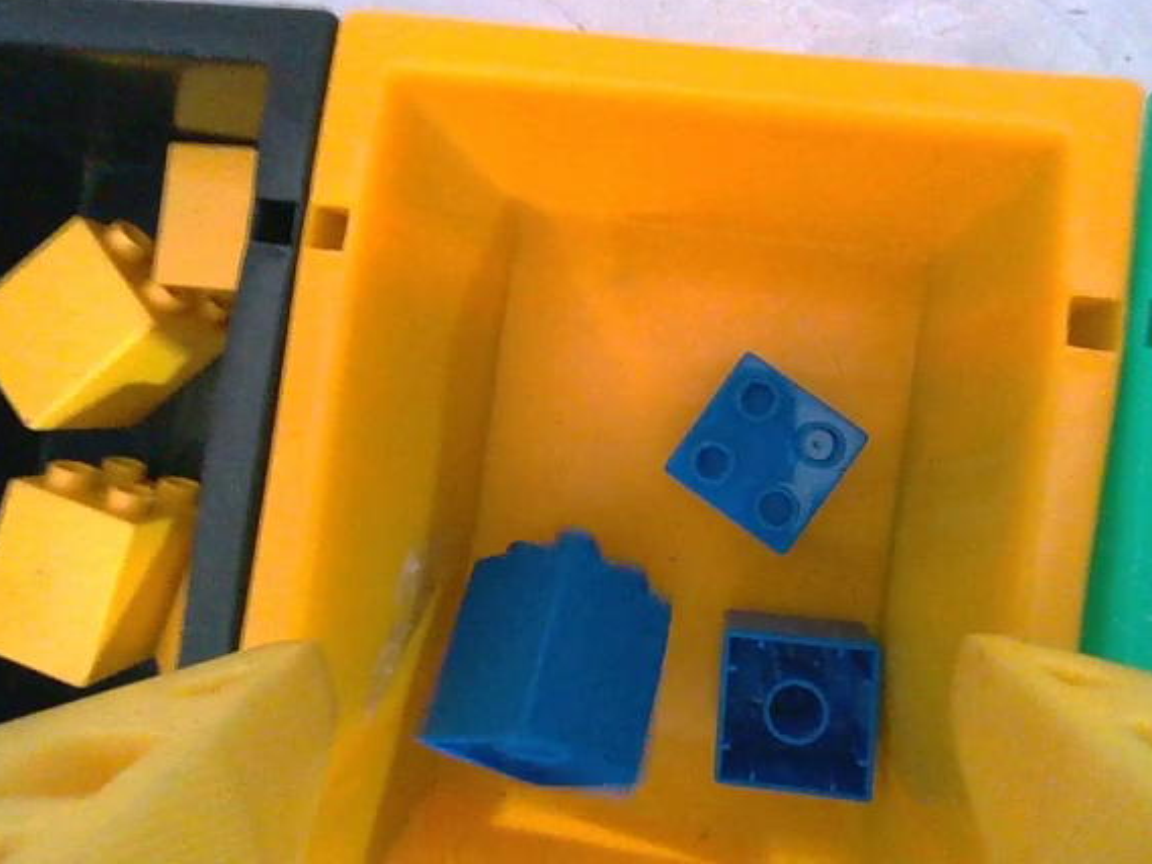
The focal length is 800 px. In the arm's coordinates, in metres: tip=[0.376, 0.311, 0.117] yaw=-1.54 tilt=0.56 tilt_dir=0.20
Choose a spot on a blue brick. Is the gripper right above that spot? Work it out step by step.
Blue brick: pixel (547, 682)
Where the gripper would land: (681, 565)
Gap right in the picture ≈ -0.021 m
Gap up in the picture ≈ -0.012 m
Picture right, in the arm's axes = (cos(yaw), sin(yaw)) = (cos(-1.54), sin(-1.54)) = (0.031, -1.000)
Picture up, in the arm's axes = (-sin(yaw), cos(yaw)) = (1.000, 0.031)
Move = gap right × picture right + gap up × picture up = -0.021 × (0.031, -1.000) + (-0.012) × (1.000, 0.031) = (-0.013, 0.021) m
Target = tip + move = (0.376, 0.311) + (-0.013, 0.021) = (0.363, 0.332) m
Length of the move = √((-0.013)² + 0.021²) = 0.025 m
Lined up (within 0.02 m)? 0.025 ≥ 0.02, so no
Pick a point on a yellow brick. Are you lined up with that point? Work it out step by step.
Yellow brick: pixel (94, 342)
Where the gripper would land: (681, 565)
Gap right in the picture ≈ -0.128 m
Gap up in the picture ≈ 0.053 m
Picture right, in the arm's axes = (cos(yaw), sin(yaw)) = (cos(-1.54), sin(-1.54)) = (0.031, -1.000)
Picture up, in the arm's axes = (-sin(yaw), cos(yaw)) = (1.000, 0.031)
Move = gap right × picture right + gap up × picture up = -0.128 × (0.031, -1.000) + 0.053 × (1.000, 0.031) = (0.049, 0.130) m
Target = tip + move = (0.376, 0.311) + (0.049, 0.130) = (0.425, 0.441) m
Length of the move = √(0.049² + 0.130²) = 0.139 m
Lined up (within 0.02 m)? 0.139 ≥ 0.02, so no
